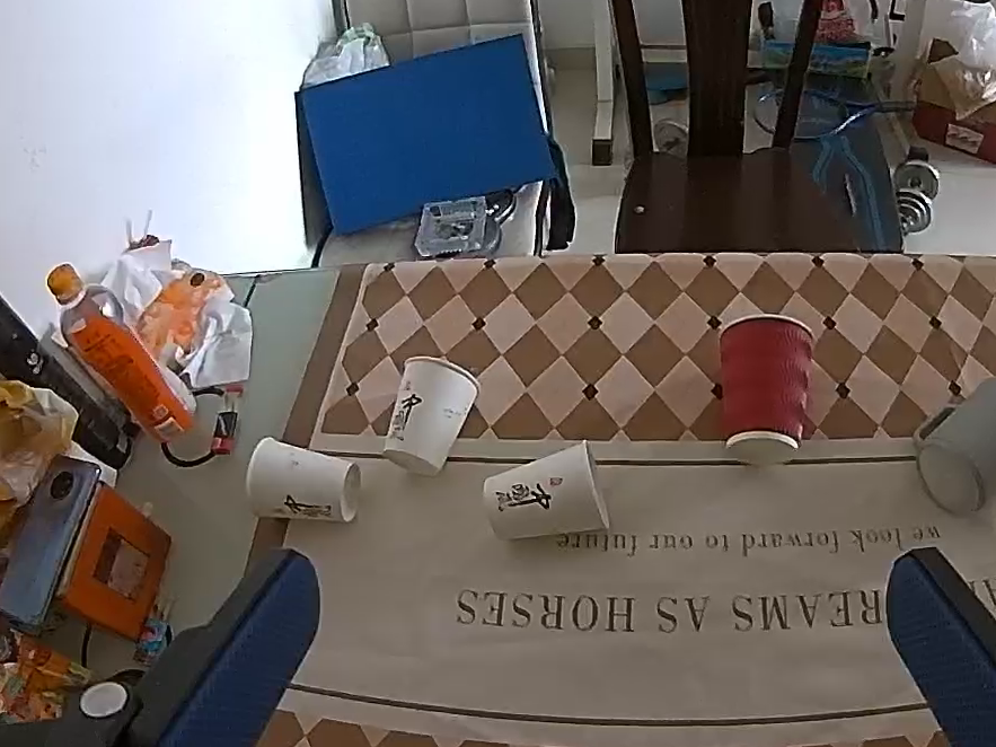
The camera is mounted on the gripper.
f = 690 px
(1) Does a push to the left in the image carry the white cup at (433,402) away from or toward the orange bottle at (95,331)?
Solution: toward
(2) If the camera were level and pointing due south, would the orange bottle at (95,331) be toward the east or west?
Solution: east
